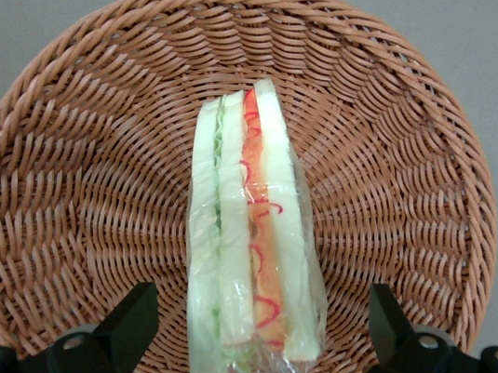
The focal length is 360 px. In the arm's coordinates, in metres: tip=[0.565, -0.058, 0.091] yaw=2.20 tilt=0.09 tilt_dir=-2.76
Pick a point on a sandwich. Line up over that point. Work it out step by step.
Sandwich: pixel (254, 244)
Going straight down, the gripper lands at: (266, 289)
Offset right in the picture ~ -0.003 m
Offset up in the picture ~ 0.027 m
Picture right, in the arm's axes = (cos(yaw), sin(yaw)) = (cos(2.20), sin(2.20)) = (-0.589, 0.808)
Picture up, in the arm's axes = (-sin(yaw), cos(yaw)) = (-0.808, -0.589)
Move = offset right * picture right + offset up * picture up = -0.003 * (-0.589, 0.808) + 0.027 * (-0.808, -0.589) = (-0.020, -0.018) m
Goal = tip + move = (0.565, -0.058) + (-0.020, -0.018) = (0.545, -0.076) m
Length of the move = sqrt((-0.020)**2 + (-0.018)**2) = 0.027 m
Lined up before moving (within 0.02 m)? 0.027 >= 0.02, so no
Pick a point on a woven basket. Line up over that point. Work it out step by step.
Woven basket: pixel (402, 132)
Going straight down, the gripper lands at: (266, 289)
Offset right in the picture ~ 0.080 m
Offset up in the picture ~ 0.071 m
Picture right, in the arm's axes = (cos(yaw), sin(yaw)) = (cos(2.20), sin(2.20)) = (-0.589, 0.808)
Picture up, in the arm's axes = (-sin(yaw), cos(yaw)) = (-0.808, -0.589)
Move = offset right * picture right + offset up * picture up = 0.080 * (-0.589, 0.808) + 0.071 * (-0.808, -0.589) = (-0.104, 0.023) m
Goal = tip + move = (0.565, -0.058) + (-0.104, 0.023) = (0.461, -0.035) m
Length of the move = sqrt((-0.104)**2 + 0.023**2) = 0.107 m
Lined up before moving (within 0.02 m)? 0.107 >= 0.02, so no
